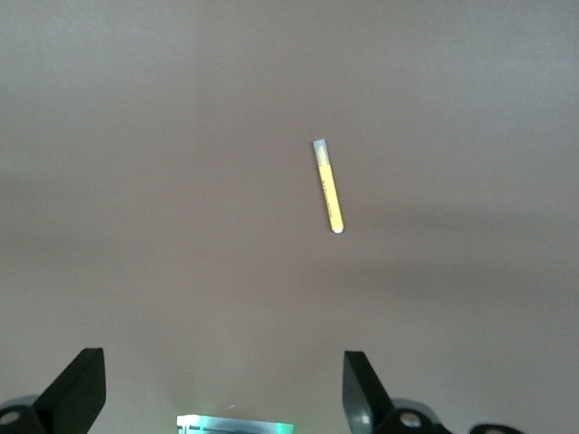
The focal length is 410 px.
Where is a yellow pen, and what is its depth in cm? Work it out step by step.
Location: (320, 144)
Edge pixels: (318, 139), (339, 233)
Span in pixels = sqrt((339 - 318)**2 + (233 - 139)**2) = 96 px
Actual span ~ 13.4 cm
Depth = focal length * actual span / span in pixels = 410 * 13.4 / 96 = 57.2 cm
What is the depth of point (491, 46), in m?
0.506
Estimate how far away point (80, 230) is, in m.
0.593
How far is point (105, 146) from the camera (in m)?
0.558
